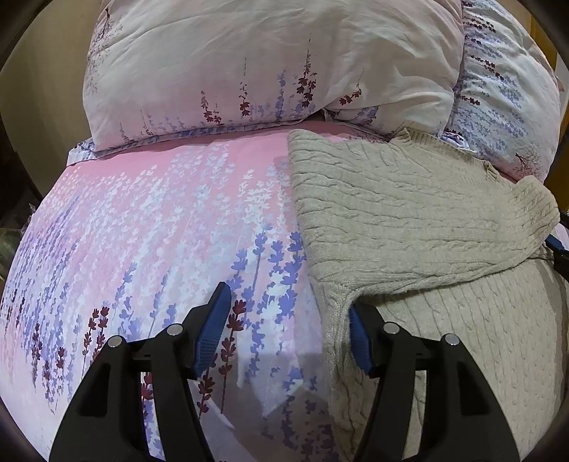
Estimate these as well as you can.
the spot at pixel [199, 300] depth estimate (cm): 12
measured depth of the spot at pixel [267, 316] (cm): 12
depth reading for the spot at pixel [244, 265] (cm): 14
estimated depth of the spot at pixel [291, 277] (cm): 14
